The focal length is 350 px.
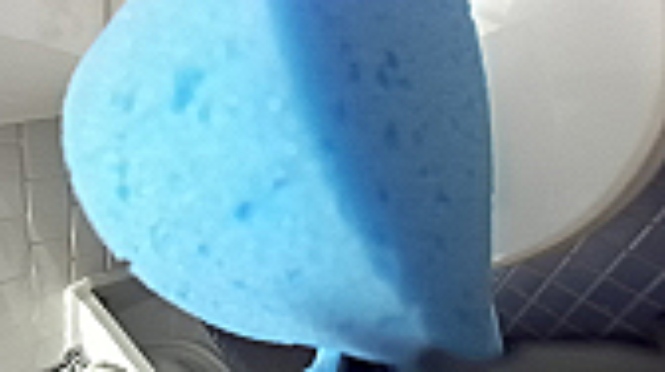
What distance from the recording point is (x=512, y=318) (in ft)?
2.145

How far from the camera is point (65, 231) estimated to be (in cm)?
76.6

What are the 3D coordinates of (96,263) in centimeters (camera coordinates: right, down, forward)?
(-57.0, 18.7, 86.6)

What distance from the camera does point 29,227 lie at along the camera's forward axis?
0.704 metres

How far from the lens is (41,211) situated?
708mm

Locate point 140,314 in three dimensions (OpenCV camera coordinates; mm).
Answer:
(-524, 360, 987)

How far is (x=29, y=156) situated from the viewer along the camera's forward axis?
0.646 meters

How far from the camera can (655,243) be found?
0.505 m

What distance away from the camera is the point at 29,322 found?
79.9 cm

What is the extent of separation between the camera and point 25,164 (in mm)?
648

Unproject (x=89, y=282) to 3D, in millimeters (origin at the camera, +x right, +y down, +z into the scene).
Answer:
(-583, 234, 856)

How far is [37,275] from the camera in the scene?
76.3 centimetres
